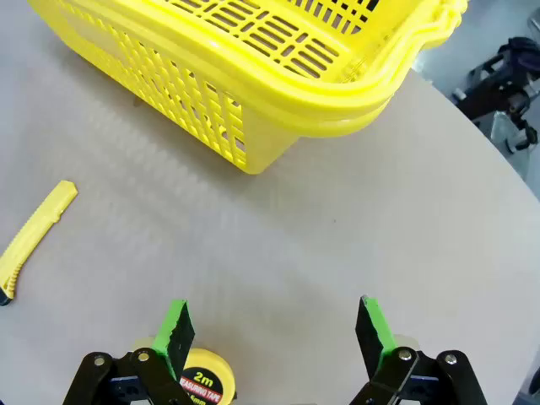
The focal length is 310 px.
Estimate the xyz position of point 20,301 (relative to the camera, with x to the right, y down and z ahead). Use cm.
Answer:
(-23.6, 8.7, 21.2)

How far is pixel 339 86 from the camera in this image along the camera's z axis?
0.072 m

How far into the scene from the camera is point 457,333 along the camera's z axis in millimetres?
264

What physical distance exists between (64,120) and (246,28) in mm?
215

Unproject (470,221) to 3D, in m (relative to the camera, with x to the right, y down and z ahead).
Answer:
(0.223, 0.013, 0.291)

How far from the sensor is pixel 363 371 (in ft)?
0.802

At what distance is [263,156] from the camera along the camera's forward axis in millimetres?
190

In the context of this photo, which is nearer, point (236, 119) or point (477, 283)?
point (236, 119)

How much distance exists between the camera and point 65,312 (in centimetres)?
21.9

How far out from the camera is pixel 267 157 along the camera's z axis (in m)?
0.193

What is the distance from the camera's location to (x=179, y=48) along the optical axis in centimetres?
8.0

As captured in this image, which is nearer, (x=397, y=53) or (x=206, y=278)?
(x=397, y=53)

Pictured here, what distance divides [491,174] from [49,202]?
48.4 centimetres

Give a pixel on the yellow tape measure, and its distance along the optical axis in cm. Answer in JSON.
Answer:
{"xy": [201, 382], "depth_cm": 20.7}

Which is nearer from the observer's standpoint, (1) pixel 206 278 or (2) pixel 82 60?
(1) pixel 206 278

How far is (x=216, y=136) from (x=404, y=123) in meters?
0.209

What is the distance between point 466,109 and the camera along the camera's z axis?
1386 millimetres

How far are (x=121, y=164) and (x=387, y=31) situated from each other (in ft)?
0.894
